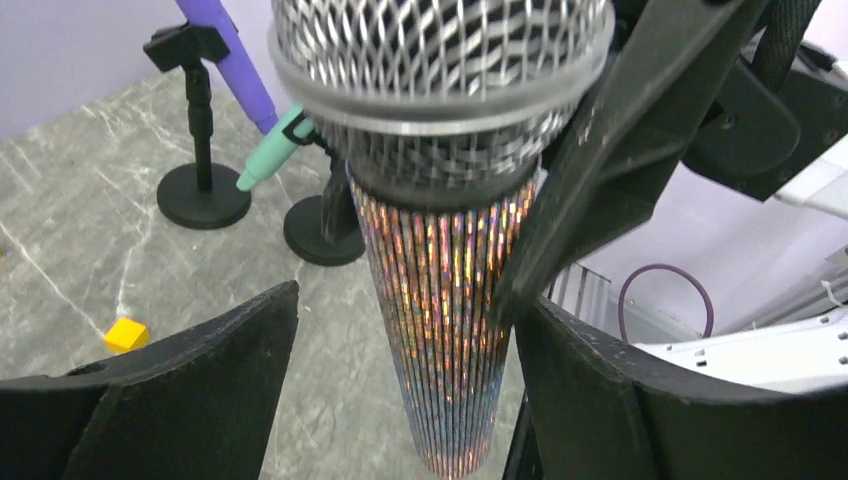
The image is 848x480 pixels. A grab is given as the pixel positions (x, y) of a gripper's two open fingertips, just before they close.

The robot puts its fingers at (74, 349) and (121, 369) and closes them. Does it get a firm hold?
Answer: No

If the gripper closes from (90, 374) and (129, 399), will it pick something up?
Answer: No

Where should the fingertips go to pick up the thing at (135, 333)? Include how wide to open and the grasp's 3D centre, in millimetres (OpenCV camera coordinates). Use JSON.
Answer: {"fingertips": [[103, 373], [155, 316]], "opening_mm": 68, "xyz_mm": [-286, 98, 418]}

